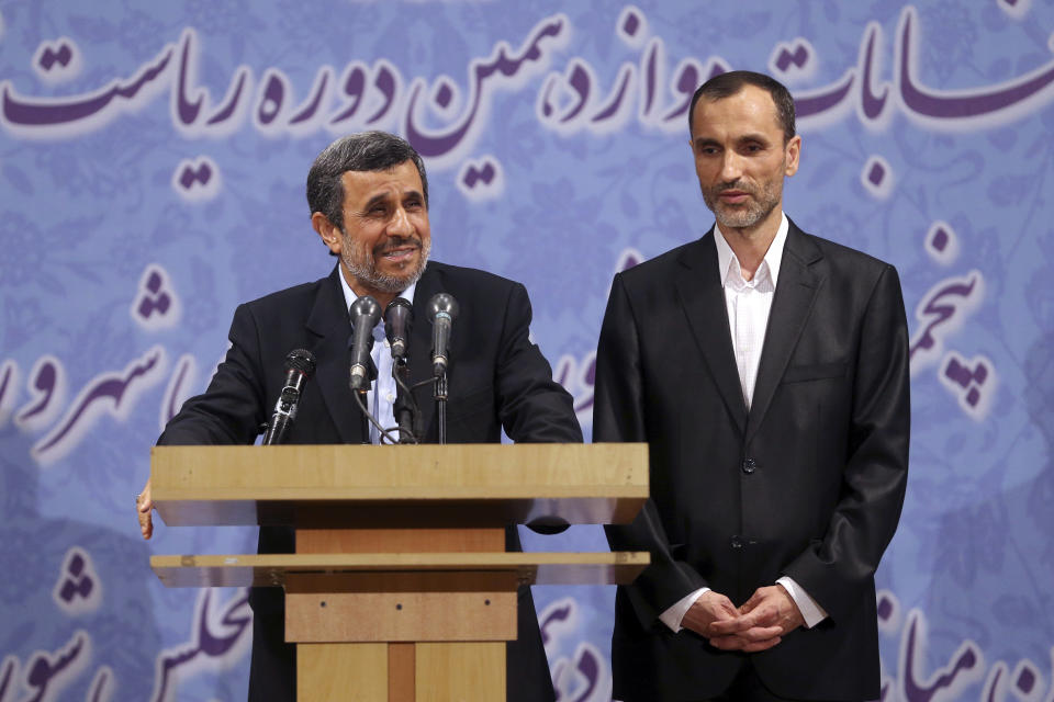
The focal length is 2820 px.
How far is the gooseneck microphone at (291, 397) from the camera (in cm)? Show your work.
Edge pixels: (304, 348), (276, 445)
True size across the line of sight ≈ 16.7 cm
Size in pixels = √((304 − 276)² + (445 − 348)²) = 101 px
Distance = focal length × true size ÷ size in pixels = 2820 × 16.7 ÷ 101 = 466.3 cm
